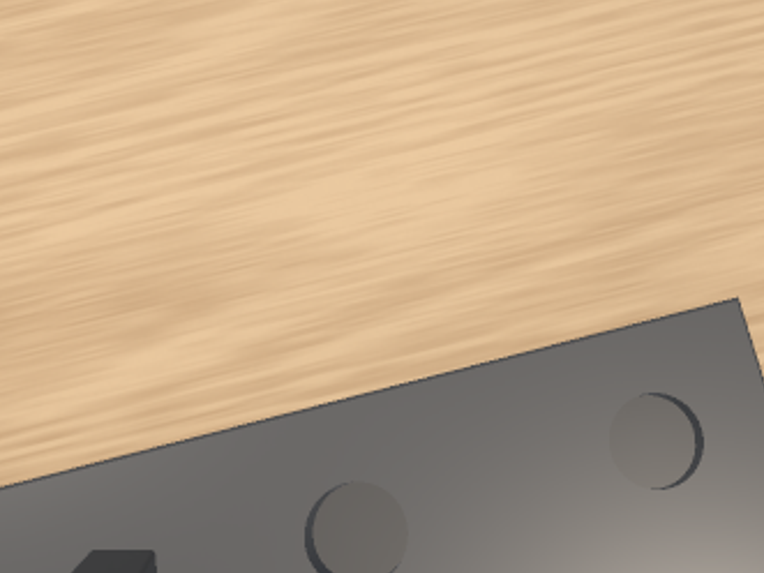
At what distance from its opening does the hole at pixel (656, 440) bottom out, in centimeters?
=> approximately 0.5 cm
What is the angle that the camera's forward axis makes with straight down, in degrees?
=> approximately 11°
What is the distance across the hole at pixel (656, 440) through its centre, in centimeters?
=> approximately 1.3 cm
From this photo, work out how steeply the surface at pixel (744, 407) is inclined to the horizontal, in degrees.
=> approximately 0°
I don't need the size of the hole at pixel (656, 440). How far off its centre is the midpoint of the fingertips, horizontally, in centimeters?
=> approximately 3.3 cm
